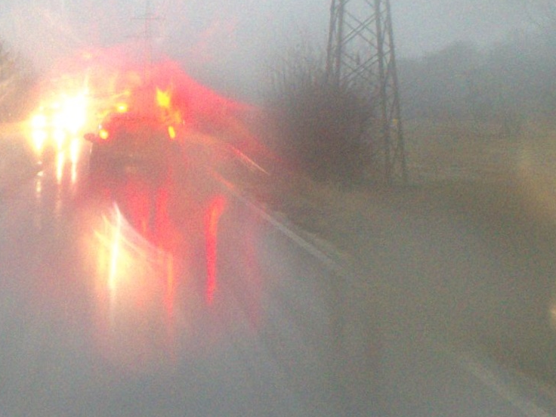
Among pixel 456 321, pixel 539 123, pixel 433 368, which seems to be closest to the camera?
pixel 433 368

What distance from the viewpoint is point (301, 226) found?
1653cm

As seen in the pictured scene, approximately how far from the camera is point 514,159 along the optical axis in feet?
28.8

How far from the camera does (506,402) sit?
6934 millimetres

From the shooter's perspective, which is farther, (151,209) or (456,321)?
(151,209)

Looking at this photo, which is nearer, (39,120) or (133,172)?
(133,172)

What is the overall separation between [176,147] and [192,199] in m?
0.84

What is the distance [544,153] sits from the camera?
28.6ft

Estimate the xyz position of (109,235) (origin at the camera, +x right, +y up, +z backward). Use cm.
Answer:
(-268, -42, -1935)

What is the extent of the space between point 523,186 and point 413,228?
247 inches

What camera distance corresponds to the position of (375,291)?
10.8 metres

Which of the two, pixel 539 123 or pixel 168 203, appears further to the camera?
pixel 168 203

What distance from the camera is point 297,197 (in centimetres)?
2096

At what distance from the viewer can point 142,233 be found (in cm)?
1953

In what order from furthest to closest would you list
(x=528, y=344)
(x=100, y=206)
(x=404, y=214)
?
(x=100, y=206)
(x=404, y=214)
(x=528, y=344)

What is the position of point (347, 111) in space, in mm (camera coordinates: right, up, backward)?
(1676, 2252, -29850)

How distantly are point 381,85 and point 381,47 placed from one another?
0.87m

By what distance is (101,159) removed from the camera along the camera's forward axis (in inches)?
764

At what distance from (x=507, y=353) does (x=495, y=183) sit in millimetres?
1255

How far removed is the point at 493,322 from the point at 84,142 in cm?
1167

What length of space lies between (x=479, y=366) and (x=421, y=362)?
1.78ft

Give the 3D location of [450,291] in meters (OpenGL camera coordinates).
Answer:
(1.34, -0.61, -9.84)

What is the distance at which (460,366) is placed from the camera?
763cm
